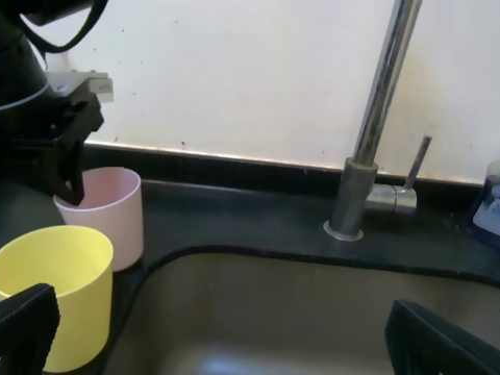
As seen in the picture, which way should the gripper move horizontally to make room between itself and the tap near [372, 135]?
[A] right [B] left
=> [B] left
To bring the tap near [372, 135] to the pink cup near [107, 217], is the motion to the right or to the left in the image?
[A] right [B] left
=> [B] left
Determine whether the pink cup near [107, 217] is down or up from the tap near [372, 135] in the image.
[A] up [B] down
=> [B] down
